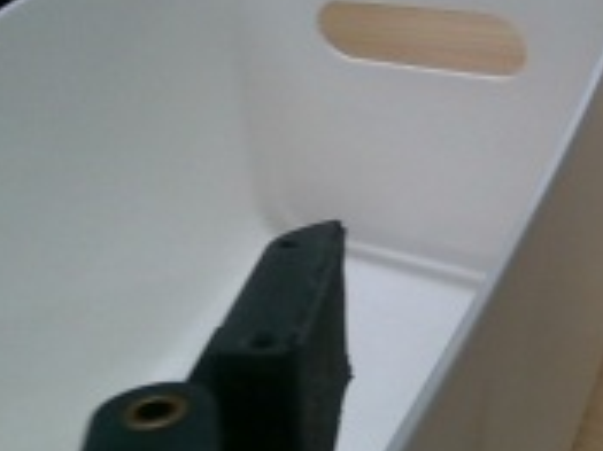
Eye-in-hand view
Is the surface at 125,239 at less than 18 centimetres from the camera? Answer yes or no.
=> No.
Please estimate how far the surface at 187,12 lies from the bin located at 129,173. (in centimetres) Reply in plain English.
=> Taking depth into account, the surface at 187,12 and the bin located at 129,173 are 6.4 centimetres apart.
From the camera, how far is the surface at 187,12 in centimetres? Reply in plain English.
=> The picture puts the surface at 187,12 at a depth of 29.0 centimetres.
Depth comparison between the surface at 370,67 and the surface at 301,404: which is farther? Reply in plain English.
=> Of the surface at 370,67 and the surface at 301,404, the camera is farther from the surface at 370,67.
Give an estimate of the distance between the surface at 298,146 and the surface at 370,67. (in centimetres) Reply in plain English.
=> Going straight from the surface at 298,146 to the surface at 370,67 covers 5.7 centimetres.
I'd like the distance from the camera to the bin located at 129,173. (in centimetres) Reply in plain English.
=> From the lens, the bin located at 129,173 is about 29.2 centimetres away.
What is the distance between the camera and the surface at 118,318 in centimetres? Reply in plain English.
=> The depth at the surface at 118,318 is 30.0 centimetres.
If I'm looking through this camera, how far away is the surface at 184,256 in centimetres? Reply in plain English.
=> The distance from the camera to the surface at 184,256 comes out to 32.3 centimetres.
